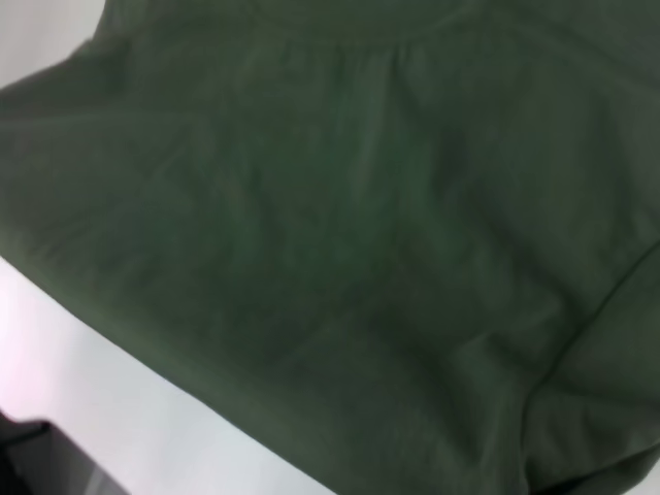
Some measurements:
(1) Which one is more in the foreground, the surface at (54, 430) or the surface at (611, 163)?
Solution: Closer: the surface at (611, 163)
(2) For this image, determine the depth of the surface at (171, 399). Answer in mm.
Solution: That's 397 mm.
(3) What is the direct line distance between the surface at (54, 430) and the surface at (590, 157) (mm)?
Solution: About 398 mm, straight-line.
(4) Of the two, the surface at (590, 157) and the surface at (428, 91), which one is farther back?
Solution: The surface at (428, 91) is the more distant one.
